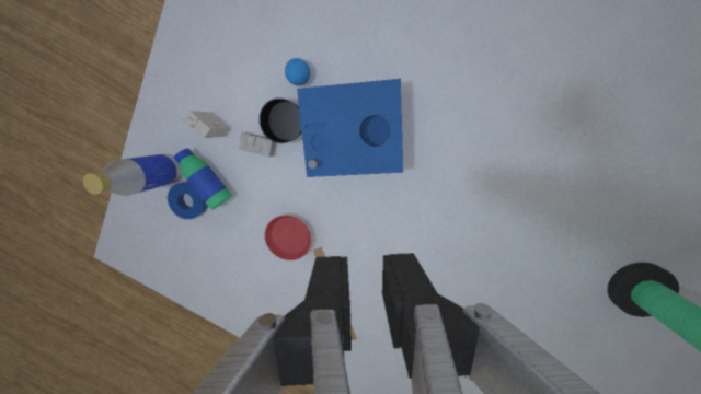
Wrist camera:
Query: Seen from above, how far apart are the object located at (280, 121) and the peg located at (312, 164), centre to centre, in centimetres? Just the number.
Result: 9
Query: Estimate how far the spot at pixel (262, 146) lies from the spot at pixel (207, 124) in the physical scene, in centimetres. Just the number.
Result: 9
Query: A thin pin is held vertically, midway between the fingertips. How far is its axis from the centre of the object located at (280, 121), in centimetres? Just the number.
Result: 18
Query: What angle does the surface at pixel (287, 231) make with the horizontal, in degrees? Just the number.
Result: 0
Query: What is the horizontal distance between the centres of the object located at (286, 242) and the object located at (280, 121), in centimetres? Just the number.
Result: 21
